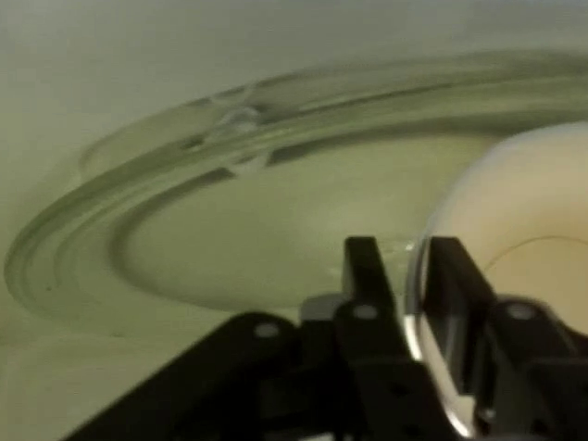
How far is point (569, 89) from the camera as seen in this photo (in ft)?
0.500

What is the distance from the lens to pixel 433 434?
0.088 m

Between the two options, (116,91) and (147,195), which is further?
(147,195)

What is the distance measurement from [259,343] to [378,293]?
32 millimetres

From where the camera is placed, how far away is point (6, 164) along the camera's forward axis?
16.3 cm

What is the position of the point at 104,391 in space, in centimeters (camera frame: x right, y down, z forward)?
(-10.7, 9.6, 38.1)

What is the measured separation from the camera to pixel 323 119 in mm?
156

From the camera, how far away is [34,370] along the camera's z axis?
363mm

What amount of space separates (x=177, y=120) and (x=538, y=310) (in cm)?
8.8

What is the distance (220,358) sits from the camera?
0.366 feet

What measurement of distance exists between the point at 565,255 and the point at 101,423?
156 mm

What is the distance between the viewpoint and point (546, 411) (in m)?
0.098

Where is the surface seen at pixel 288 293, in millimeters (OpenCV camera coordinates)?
(-3, 32, 298)

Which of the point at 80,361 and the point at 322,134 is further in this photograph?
the point at 80,361

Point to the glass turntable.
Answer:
(228, 237)

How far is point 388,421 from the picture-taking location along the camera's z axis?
91mm

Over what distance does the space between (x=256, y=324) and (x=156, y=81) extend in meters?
0.057

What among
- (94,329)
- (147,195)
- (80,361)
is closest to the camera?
(147,195)
